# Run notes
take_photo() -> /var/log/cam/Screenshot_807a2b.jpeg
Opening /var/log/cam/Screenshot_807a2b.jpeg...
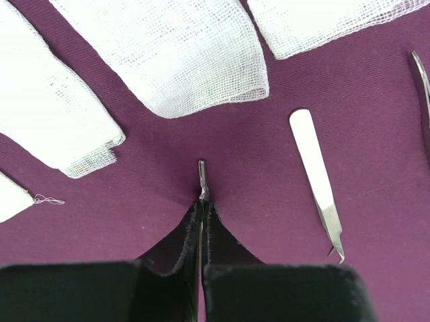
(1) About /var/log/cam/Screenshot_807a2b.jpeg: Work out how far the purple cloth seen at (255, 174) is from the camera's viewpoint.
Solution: ~0.135 meters
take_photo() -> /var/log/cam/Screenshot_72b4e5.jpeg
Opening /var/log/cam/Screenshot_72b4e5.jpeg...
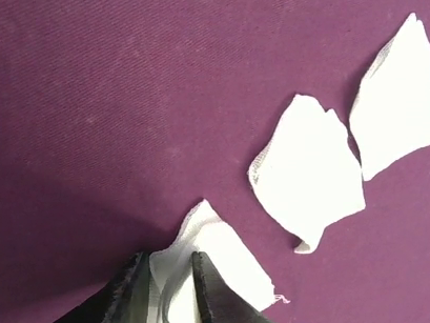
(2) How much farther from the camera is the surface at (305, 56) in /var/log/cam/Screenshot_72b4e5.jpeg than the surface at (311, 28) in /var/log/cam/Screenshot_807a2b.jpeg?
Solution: 0.057 meters
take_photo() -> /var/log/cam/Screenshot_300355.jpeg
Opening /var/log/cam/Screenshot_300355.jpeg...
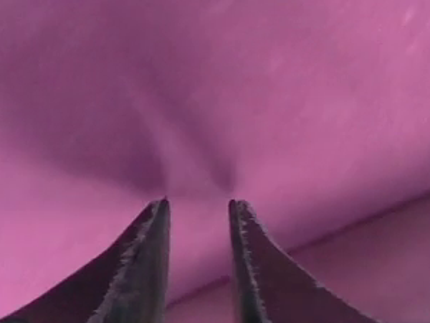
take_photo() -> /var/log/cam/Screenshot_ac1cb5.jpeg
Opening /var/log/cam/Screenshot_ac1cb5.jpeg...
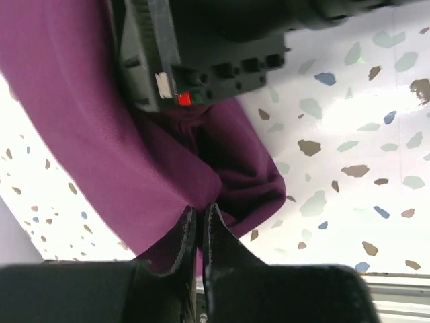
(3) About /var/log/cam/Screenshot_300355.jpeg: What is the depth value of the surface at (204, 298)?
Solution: ~0.187 meters
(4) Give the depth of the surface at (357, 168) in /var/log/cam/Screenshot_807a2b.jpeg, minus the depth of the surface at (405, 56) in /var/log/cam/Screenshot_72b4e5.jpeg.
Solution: -0.040 meters
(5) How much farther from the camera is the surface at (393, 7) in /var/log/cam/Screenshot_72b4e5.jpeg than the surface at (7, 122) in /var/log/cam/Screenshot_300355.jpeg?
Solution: 0.030 meters
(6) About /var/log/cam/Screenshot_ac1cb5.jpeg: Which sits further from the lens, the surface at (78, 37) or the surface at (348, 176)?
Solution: the surface at (348, 176)
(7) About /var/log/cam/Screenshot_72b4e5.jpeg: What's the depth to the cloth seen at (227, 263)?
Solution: ~0.163 meters
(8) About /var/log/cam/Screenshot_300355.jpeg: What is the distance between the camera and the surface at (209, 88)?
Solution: ~0.129 meters
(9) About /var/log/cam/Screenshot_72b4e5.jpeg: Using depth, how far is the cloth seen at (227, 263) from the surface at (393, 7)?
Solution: ~0.117 meters
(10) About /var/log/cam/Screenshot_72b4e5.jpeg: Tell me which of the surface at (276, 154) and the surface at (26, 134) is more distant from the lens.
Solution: the surface at (276, 154)
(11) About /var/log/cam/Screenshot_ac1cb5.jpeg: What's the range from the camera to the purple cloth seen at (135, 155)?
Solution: ~0.138 meters
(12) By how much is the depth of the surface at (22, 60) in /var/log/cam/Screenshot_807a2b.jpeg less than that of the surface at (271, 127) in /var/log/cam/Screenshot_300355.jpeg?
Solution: 0.041 meters
